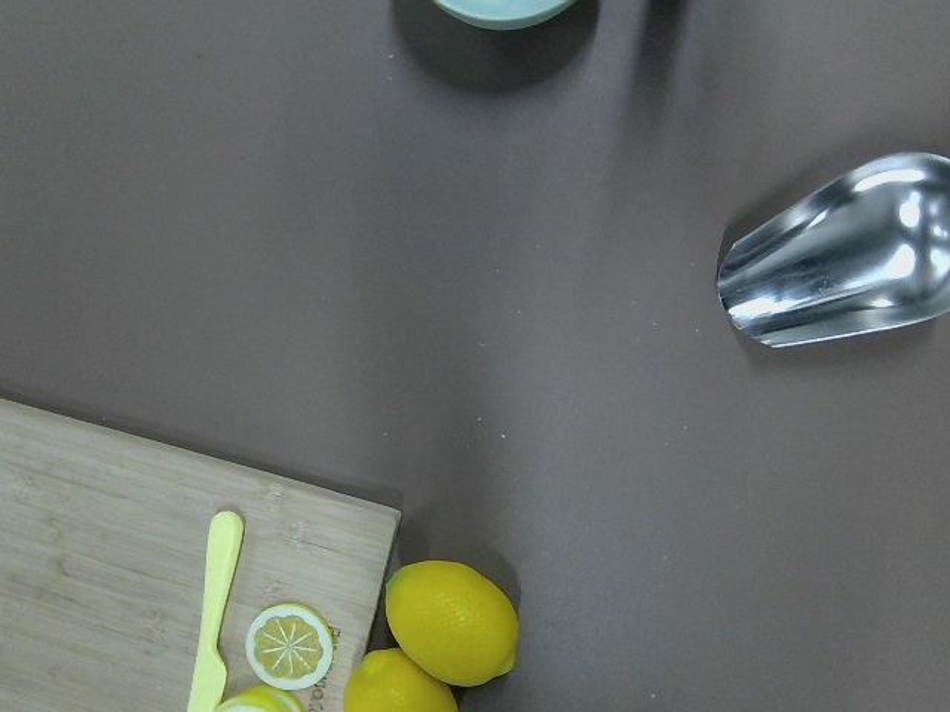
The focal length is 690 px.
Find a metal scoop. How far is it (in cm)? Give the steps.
Pixel: (852, 263)
Endpoints: (826, 186), (853, 333)
Span in the image = √((853 - 826)² + (333 - 186)²) = 149 px
Physical span ≈ 8.9 cm
Distance from the camera = focal length × physical span / span in the image = 690 × 8.9 / 149 = 41.2 cm
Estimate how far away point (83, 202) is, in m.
0.475
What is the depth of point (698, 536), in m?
0.446
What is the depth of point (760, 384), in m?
0.439
